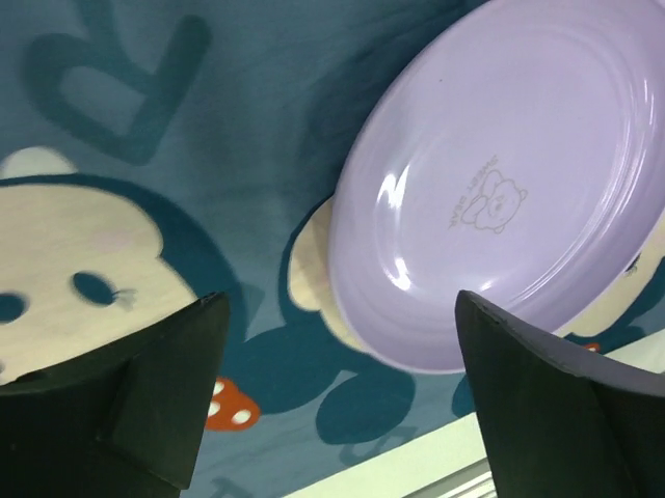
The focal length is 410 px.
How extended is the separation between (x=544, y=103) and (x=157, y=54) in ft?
0.547

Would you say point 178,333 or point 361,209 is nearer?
point 178,333

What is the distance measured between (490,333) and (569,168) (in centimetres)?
14.6

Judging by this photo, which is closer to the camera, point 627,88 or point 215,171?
point 215,171

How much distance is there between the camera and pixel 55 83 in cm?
13.0

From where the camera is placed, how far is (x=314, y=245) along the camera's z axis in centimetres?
19.2

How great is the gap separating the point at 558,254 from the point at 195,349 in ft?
0.722

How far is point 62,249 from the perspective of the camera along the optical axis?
15.6cm

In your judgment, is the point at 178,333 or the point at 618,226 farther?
the point at 618,226

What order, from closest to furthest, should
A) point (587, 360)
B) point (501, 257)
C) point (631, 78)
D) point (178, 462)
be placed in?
point (587, 360) < point (178, 462) < point (631, 78) < point (501, 257)

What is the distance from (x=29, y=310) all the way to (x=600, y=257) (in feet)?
0.972

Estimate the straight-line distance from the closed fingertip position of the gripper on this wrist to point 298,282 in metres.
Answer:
0.055

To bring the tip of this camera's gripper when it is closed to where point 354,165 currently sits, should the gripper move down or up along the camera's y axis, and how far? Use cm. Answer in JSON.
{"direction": "up", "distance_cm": 5.1}

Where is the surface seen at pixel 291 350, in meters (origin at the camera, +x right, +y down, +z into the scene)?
(-0.025, 0.055, 0.222)

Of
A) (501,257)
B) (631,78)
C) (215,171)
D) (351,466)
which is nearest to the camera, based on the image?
(215,171)

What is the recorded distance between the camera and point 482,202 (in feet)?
0.685

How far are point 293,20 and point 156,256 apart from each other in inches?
4.22

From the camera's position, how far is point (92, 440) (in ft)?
0.231

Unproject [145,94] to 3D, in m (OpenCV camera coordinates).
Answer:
(-0.067, -0.054, 0.140)

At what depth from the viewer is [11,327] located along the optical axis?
0.165m

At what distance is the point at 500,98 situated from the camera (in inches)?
7.07

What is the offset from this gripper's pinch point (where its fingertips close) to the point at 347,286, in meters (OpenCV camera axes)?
(0.004, -0.002, 0.041)

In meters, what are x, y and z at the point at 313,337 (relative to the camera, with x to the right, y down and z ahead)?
(-0.013, 0.048, 0.222)

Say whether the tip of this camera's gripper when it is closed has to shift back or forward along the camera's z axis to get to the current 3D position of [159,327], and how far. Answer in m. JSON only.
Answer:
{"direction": "back", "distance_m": 0.042}

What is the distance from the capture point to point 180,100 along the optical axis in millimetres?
144

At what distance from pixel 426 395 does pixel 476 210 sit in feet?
0.482

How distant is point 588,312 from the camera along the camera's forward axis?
0.990 ft
